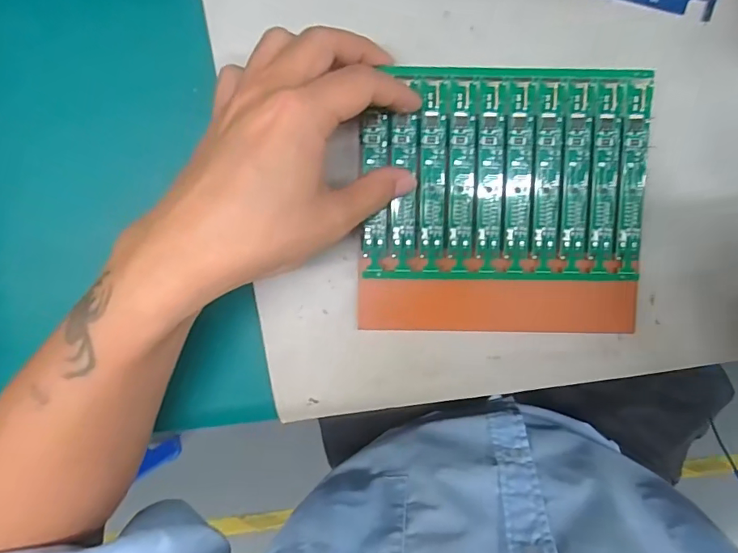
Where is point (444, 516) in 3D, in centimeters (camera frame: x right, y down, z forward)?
(5.0, 15.6, 31.1)

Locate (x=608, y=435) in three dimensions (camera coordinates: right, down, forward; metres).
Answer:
(0.245, 0.163, 0.472)

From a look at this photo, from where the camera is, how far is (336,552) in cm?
27.8

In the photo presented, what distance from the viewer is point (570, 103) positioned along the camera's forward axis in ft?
0.871

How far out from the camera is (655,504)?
35.0 centimetres

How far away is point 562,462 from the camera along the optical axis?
14.46 inches

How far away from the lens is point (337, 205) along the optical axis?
0.237 meters

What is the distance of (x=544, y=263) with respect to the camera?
0.280 m

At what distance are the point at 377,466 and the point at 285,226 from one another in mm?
245

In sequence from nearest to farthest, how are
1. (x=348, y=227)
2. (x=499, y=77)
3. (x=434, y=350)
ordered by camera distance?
(x=348, y=227), (x=499, y=77), (x=434, y=350)

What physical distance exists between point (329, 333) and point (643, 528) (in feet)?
0.806

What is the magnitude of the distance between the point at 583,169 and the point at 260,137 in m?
0.180

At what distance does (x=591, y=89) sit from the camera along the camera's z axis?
0.864ft

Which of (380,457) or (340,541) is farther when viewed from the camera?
(380,457)

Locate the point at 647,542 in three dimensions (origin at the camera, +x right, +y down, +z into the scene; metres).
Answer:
(0.176, 0.168, 0.288)

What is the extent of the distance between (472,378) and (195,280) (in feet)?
0.577

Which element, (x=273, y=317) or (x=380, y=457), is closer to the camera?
(x=273, y=317)

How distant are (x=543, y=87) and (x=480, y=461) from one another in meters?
0.269

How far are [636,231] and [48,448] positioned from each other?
0.330m

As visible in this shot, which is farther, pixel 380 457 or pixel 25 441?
pixel 380 457

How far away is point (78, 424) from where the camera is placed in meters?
0.243

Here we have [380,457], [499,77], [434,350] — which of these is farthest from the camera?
[380,457]

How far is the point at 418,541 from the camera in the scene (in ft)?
0.958
